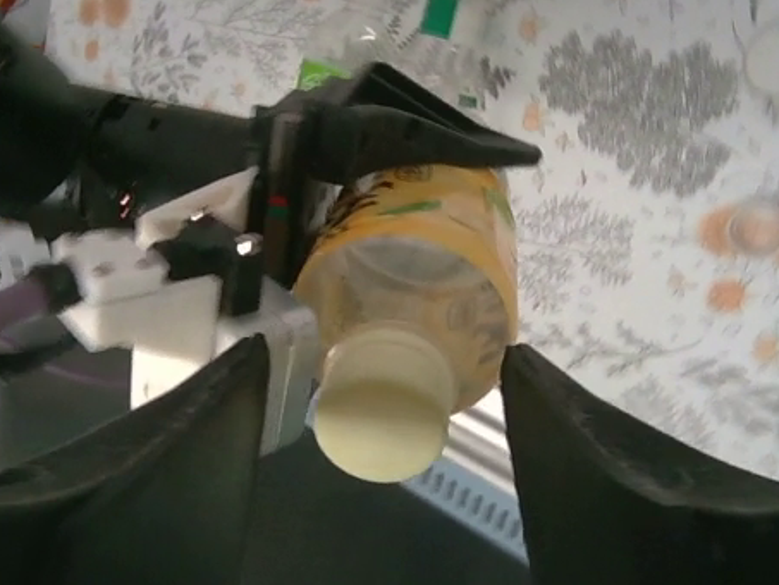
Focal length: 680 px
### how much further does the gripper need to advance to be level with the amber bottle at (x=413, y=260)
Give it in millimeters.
30 mm.

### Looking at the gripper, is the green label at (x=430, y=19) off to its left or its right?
Right.

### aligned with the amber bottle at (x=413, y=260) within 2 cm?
Yes.

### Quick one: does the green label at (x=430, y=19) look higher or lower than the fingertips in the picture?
Higher.

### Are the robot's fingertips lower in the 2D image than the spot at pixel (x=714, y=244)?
Yes.

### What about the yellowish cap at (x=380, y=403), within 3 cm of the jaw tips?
Yes.

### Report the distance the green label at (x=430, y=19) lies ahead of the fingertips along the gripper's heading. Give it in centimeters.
31.2 cm.

